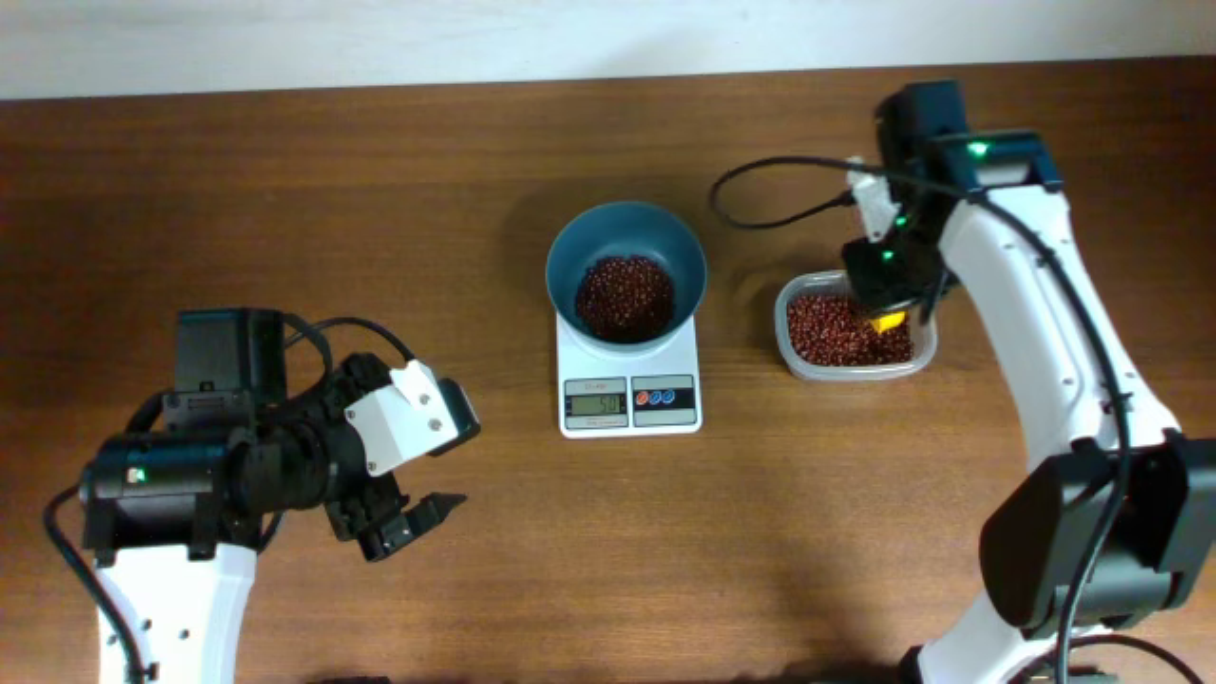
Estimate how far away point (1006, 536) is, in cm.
49.0
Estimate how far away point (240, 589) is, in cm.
44.9
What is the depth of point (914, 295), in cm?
71.9
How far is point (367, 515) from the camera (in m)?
0.592
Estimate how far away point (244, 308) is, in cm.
51.5
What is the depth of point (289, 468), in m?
0.533
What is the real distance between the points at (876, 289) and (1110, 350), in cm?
25.9
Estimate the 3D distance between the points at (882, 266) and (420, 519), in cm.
41.7
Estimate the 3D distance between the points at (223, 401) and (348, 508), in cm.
13.8
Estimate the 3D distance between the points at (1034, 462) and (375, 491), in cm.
41.0
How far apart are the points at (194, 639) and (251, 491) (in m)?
0.076
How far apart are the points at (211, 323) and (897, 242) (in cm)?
48.0
